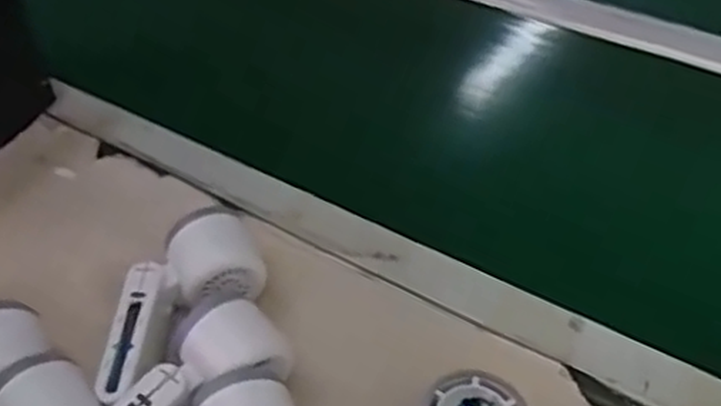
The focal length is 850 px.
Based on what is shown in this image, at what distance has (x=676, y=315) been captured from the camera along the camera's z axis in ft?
2.172

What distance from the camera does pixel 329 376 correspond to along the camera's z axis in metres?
0.541

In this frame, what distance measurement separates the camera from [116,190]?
639 millimetres

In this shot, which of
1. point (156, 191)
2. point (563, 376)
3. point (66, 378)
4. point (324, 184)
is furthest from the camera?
point (324, 184)

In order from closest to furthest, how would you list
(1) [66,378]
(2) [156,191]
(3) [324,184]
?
(1) [66,378], (2) [156,191], (3) [324,184]

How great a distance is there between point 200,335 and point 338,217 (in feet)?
0.579

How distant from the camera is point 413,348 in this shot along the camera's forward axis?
1.808ft

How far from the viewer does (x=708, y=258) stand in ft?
2.158

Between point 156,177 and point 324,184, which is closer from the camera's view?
point 156,177

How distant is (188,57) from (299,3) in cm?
19.6

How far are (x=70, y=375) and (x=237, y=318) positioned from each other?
0.103 m

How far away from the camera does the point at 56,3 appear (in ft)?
3.838

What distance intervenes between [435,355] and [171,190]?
237 millimetres

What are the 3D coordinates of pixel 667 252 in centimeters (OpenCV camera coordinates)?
(22.4, 3.7, 66.8)

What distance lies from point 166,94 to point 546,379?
84.7 cm

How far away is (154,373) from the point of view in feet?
1.614

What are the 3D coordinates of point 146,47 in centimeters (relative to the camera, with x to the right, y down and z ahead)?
(-31.1, -22.4, 120.9)

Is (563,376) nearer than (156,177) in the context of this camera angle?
Yes

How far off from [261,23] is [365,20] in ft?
0.570

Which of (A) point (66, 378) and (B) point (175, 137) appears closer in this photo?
(A) point (66, 378)

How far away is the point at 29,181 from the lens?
0.653m

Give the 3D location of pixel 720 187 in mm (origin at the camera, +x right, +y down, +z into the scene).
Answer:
(256, -11, 657)

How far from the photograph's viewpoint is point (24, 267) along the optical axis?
1.996 ft
